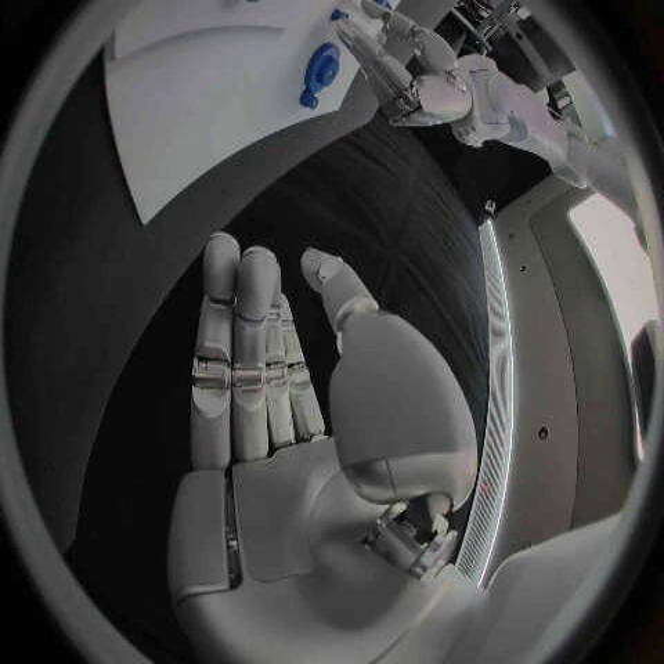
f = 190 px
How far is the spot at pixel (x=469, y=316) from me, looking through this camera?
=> Roughly 1.482 m.
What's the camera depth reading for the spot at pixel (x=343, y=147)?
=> Depth: 1.091 m.
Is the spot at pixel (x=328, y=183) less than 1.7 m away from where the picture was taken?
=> Yes.
